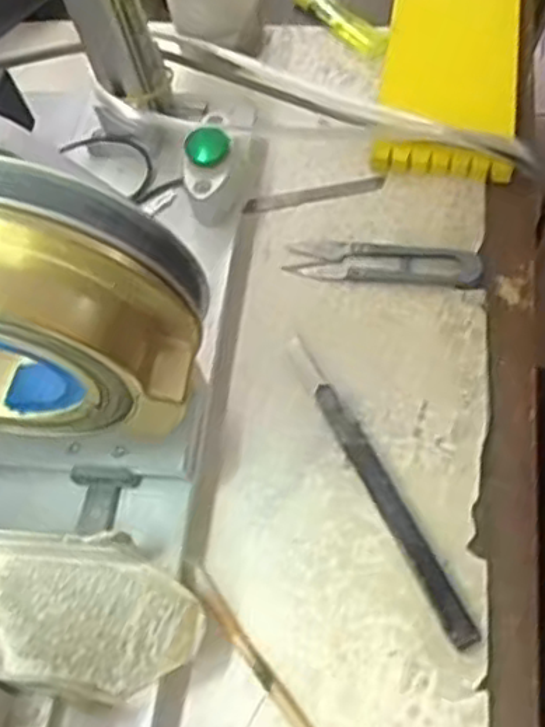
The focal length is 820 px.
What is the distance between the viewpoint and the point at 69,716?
33.6cm

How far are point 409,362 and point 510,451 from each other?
6.4 centimetres

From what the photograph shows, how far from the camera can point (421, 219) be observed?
0.442m

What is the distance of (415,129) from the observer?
0.443 meters

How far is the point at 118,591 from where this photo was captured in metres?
0.354

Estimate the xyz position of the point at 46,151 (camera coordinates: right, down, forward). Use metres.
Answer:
(-0.065, -0.061, 0.235)

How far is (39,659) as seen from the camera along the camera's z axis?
13.64 inches

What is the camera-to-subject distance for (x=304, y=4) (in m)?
0.517

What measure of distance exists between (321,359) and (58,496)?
0.443 ft

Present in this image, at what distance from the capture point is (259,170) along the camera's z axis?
1.539ft

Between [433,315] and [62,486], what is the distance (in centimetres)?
19.3

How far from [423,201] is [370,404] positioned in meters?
0.122

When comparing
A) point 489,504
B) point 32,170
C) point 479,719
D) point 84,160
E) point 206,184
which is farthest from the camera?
point 84,160

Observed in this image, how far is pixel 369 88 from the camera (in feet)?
1.593

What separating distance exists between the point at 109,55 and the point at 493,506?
0.282m

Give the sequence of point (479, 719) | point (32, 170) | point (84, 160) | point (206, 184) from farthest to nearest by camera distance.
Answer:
point (84, 160), point (206, 184), point (479, 719), point (32, 170)

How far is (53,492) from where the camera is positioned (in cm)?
38.1

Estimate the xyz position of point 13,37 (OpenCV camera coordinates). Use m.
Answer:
(-0.178, -0.224, 0.551)

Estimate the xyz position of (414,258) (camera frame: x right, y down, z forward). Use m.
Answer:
(0.074, -0.056, 0.427)

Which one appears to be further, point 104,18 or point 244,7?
point 244,7

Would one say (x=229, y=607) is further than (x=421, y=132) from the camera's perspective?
No

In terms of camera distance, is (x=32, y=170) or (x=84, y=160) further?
(x=84, y=160)

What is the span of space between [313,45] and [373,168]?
11.4cm
